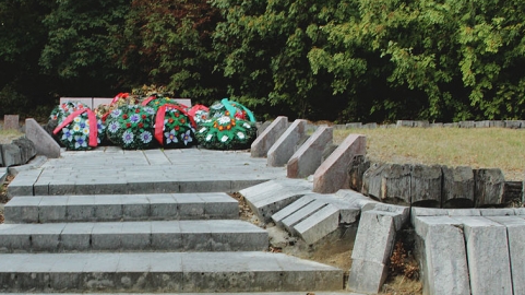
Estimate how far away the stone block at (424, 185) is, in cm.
509.0
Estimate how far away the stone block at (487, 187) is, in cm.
507.0
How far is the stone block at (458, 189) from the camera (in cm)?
507.0
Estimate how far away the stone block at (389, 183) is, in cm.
516.8
